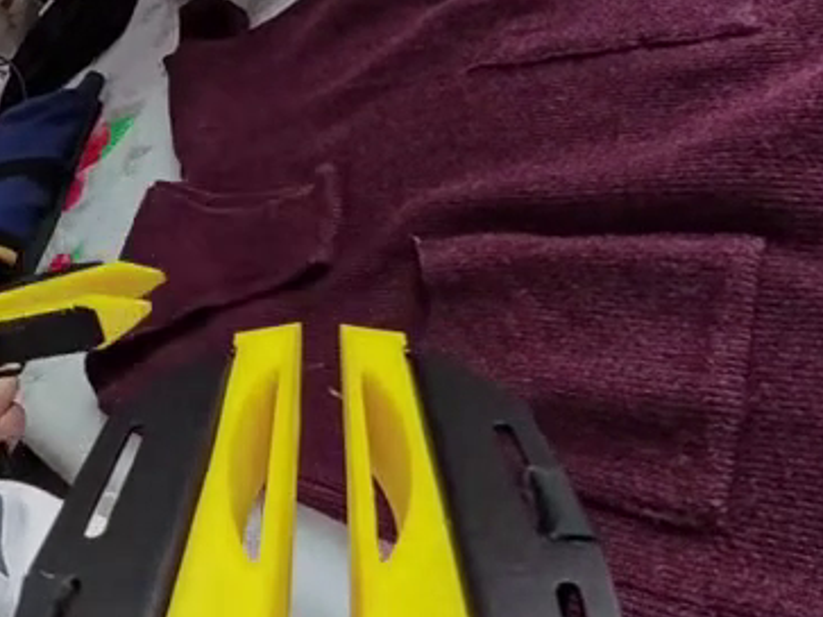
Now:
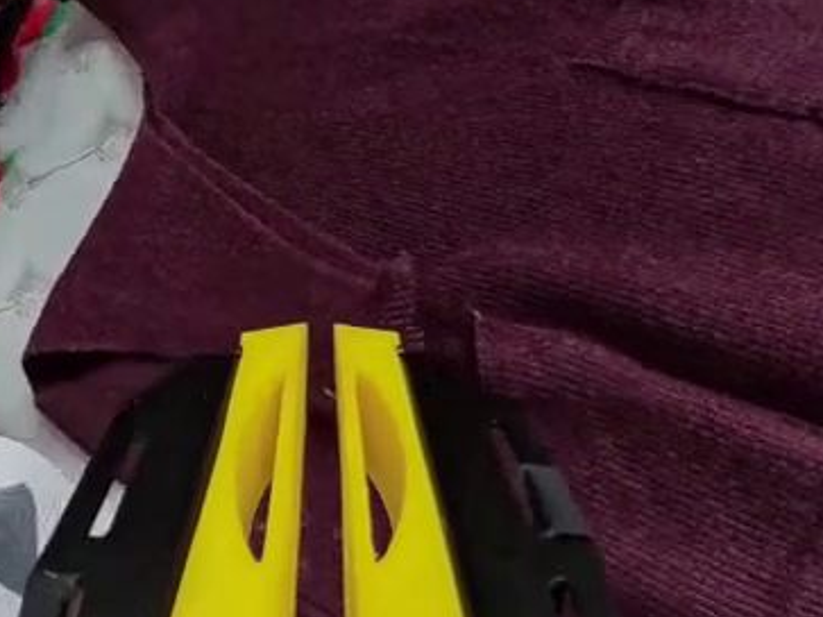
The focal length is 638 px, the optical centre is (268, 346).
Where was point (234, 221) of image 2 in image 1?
[245, 234]
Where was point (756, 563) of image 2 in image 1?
[666, 345]
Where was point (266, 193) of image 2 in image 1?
[268, 212]
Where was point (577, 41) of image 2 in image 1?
[470, 54]
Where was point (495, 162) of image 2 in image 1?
[423, 145]
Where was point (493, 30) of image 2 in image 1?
[415, 65]
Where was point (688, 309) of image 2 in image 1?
[562, 184]
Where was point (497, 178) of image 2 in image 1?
[425, 154]
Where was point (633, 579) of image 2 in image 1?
[564, 382]
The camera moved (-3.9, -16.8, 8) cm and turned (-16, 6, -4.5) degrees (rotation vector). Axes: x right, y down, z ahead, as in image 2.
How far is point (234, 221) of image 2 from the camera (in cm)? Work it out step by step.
Match in image 1: (245, 234)
Lens distortion: small
Without the rotation = (245, 234) rotated by (16, -6, 4.5) degrees = (189, 29)
Shift in y = 29 - 221 = -192 px
Pixels from centre = 29 - 346 = -317 px
Depth = (focal length * move down - pixels from centre * move ahead) / shift = (638 * (-16.8) - (-317) * 8) / (-192) = (-10718.4 - (-2536)) / (-192) = -8182.4 / (-192) = 42.6 cm
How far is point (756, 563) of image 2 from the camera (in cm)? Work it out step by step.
Match in image 1: (666, 345)
Lens distortion: too large to triangulate
Depth by eye: about 22.9 cm
